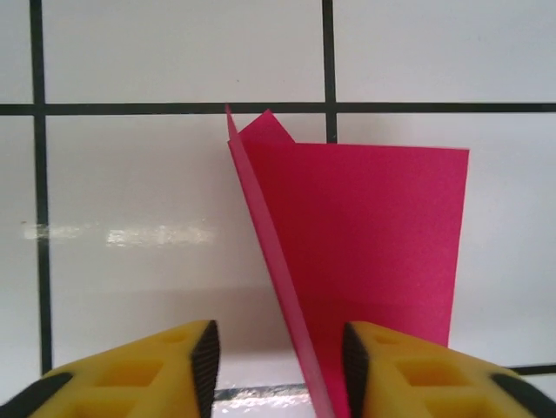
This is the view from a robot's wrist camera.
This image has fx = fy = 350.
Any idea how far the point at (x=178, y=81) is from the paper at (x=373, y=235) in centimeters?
8.6 centimetres
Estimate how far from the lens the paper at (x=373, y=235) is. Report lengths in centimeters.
12.0 centimetres
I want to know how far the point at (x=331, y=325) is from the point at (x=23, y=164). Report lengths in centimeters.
11.8 centimetres
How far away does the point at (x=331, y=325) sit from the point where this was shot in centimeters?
11.9 centimetres
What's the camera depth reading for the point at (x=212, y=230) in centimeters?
11.9 centimetres
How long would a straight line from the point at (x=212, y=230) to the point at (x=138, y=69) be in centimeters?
6.1 centimetres
